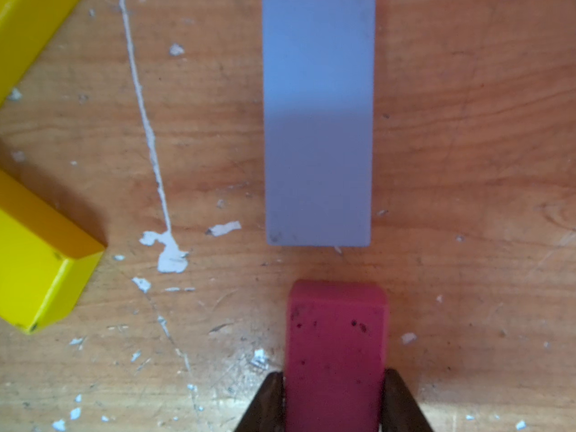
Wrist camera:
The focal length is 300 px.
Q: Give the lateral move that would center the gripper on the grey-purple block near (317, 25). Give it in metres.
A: left: 0.005 m
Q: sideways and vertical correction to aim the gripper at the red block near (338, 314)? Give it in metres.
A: right: 0.001 m; up: 0.026 m
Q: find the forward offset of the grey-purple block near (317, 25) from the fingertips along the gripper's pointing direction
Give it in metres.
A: 0.027 m
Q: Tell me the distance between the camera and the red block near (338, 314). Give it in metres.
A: 0.086 m
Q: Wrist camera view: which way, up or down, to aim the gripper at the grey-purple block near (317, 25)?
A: up
